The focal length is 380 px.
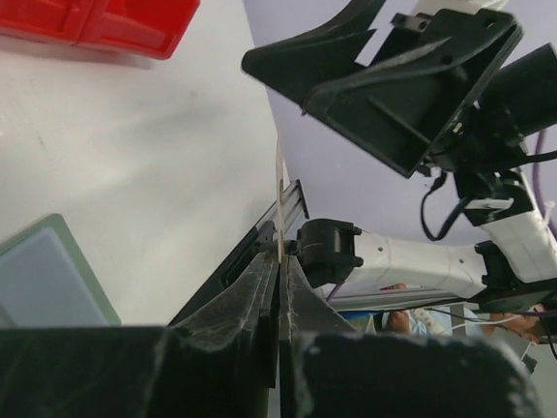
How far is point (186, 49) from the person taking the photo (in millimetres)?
475

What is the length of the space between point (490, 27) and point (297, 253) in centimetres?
35.9

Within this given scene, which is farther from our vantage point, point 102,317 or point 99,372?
point 102,317

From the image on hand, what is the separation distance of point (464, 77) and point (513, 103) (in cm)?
8.7

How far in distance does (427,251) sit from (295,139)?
0.382 m

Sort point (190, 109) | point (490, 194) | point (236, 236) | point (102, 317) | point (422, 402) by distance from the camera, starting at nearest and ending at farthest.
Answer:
point (422, 402) < point (102, 317) < point (490, 194) < point (190, 109) < point (236, 236)

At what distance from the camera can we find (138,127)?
0.371 m

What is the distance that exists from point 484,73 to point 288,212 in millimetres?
548

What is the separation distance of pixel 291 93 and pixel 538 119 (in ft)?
0.579

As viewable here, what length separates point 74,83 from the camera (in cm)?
30.6

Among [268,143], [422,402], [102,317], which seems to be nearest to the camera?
[422,402]

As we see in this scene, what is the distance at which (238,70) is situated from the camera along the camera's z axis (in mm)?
619

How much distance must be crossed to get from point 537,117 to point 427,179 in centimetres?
51.6

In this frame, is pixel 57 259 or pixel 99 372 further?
pixel 57 259

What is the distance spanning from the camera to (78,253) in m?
0.282

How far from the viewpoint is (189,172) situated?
439mm

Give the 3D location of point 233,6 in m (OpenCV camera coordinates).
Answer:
(-0.075, -0.339, 0.639)

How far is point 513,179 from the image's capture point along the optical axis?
0.333 meters

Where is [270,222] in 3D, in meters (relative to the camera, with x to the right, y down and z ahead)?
(-0.013, 0.022, 0.628)

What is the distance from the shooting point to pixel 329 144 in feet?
2.555

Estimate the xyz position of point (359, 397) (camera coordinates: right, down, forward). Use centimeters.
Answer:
(0.6, 1.5, 3.0)

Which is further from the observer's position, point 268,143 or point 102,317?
point 268,143

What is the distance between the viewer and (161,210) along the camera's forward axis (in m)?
0.384
